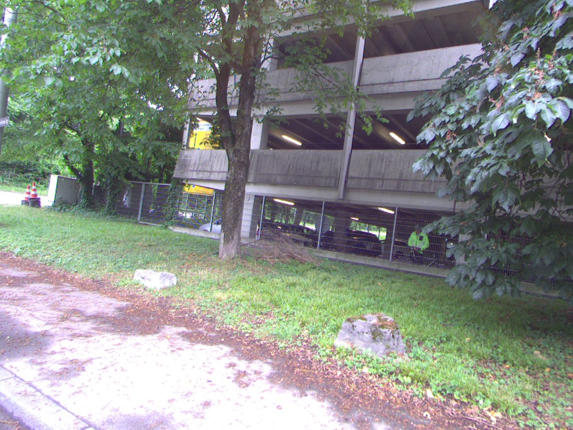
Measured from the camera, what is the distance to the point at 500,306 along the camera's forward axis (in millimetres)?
6443

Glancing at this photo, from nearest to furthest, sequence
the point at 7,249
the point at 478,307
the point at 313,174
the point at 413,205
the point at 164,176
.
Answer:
the point at 478,307 → the point at 7,249 → the point at 413,205 → the point at 313,174 → the point at 164,176

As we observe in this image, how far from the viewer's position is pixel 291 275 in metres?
8.09

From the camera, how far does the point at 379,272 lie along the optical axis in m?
9.65

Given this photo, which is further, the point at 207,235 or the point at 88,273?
the point at 207,235

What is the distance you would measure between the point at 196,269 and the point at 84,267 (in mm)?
1973

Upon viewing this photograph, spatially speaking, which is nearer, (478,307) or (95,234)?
(478,307)

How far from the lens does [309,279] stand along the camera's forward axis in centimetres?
755

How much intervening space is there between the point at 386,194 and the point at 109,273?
7.83 m

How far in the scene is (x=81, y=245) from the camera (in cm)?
996

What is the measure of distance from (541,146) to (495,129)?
1.03ft

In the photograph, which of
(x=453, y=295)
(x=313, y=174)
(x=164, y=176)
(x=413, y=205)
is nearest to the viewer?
(x=453, y=295)

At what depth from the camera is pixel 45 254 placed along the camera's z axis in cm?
836

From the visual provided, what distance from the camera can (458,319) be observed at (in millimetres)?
5575

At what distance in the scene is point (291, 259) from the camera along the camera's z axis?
960cm

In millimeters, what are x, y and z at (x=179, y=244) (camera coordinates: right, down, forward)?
(-2981, 814, 11295)

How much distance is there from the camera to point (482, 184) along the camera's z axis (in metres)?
3.54

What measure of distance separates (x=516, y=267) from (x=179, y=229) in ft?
45.8

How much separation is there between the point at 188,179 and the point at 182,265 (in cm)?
907

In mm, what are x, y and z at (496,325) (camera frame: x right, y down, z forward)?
(2921, 1479, 5274)

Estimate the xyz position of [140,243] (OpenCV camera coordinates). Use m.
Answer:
(-3.87, 0.74, 10.83)

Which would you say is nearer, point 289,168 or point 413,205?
point 413,205

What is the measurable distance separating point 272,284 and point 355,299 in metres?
1.55
